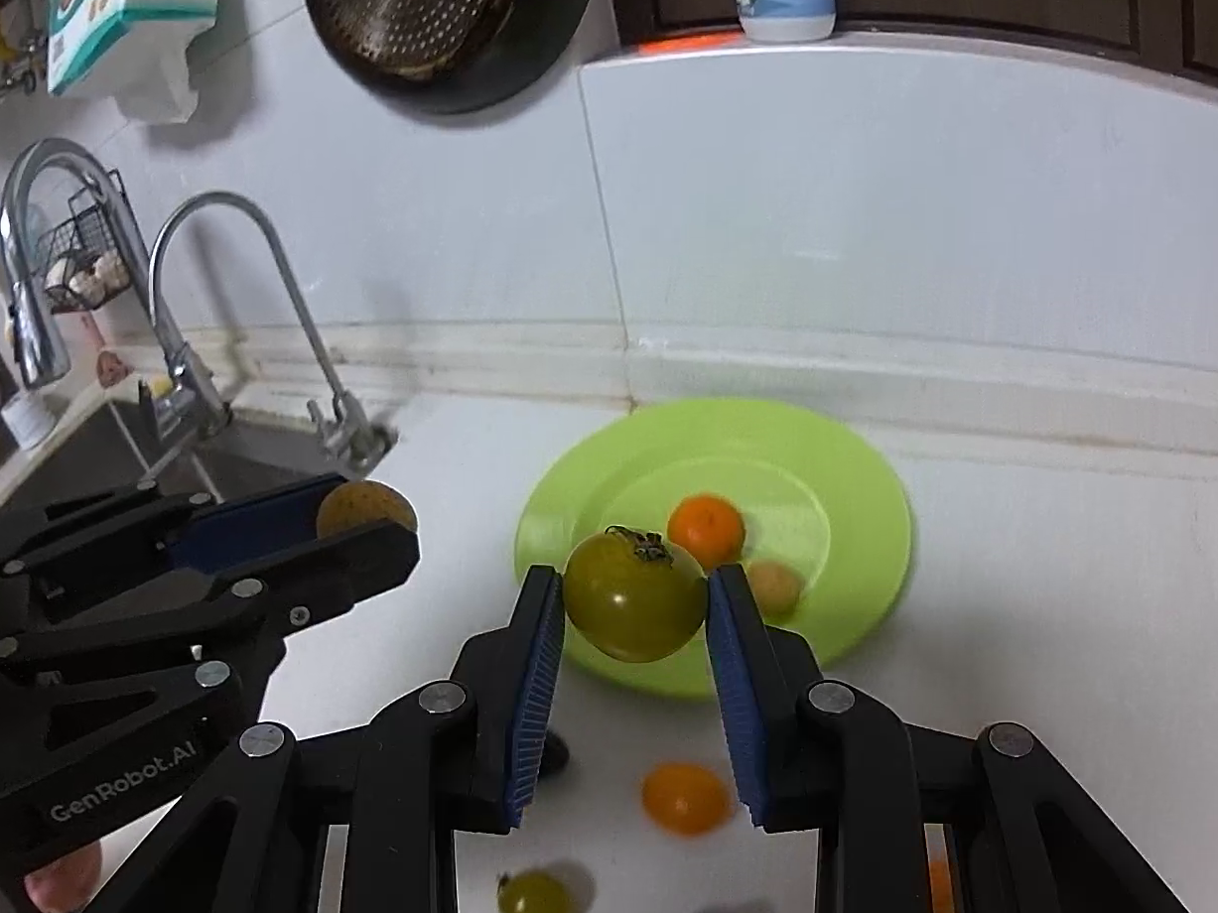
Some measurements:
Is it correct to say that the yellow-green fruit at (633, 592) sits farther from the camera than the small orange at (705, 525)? No.
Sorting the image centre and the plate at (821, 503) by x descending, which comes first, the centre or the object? The object.
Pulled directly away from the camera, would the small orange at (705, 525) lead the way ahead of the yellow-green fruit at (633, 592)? Yes.
